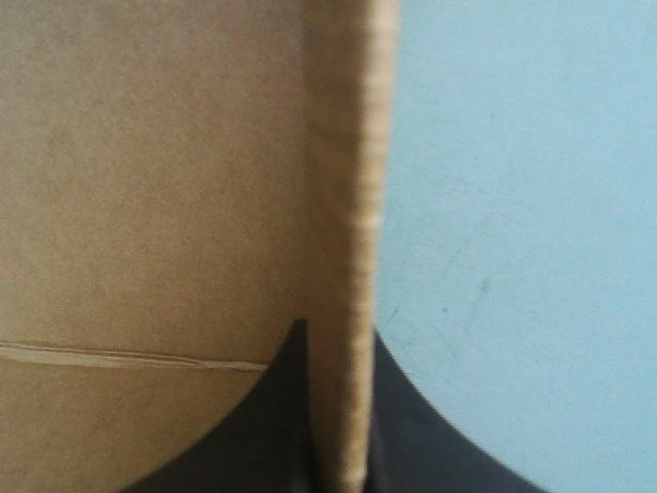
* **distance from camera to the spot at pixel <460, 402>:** 37cm.
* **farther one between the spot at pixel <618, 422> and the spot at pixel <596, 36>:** The spot at pixel <596, 36>.
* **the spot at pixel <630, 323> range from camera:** 39cm.
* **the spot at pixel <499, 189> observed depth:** 42cm.
